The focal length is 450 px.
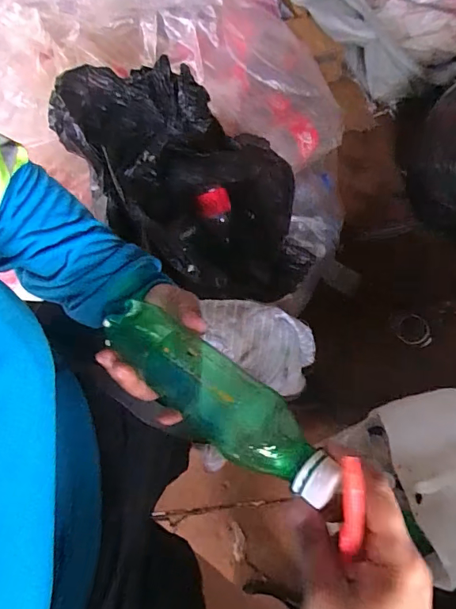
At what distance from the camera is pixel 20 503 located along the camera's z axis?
25.2 centimetres

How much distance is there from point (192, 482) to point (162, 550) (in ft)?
1.599

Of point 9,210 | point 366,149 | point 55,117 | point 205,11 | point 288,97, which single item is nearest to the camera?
point 9,210

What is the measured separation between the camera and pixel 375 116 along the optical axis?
1.266 metres

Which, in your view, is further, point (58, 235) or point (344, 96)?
point (344, 96)

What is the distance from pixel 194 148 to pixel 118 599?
651 millimetres

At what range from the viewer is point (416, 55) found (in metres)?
1.183

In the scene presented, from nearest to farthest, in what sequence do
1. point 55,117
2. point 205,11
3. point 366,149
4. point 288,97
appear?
1. point 55,117
2. point 205,11
3. point 288,97
4. point 366,149

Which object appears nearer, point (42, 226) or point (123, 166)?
point (42, 226)

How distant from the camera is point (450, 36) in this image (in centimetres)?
111.8

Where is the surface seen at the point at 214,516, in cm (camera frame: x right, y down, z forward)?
(-2.8, 42.5, 89.8)

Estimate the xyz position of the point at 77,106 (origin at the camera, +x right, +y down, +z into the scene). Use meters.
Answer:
(-0.232, -0.304, 0.689)

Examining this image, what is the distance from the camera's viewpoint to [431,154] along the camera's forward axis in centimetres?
100.7

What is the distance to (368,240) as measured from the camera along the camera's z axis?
3.803 ft

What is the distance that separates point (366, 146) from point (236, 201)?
1.797 ft

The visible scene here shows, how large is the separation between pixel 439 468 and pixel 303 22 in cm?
99.5

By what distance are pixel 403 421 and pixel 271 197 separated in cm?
45.5

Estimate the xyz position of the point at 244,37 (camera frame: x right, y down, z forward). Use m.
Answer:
(0.031, -0.502, 0.844)

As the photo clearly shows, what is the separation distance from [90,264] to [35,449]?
174 mm

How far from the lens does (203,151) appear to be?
0.775 m

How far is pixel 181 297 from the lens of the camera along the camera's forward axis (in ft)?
1.198

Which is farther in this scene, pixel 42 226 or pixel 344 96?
pixel 344 96

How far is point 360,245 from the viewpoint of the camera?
3.794 feet
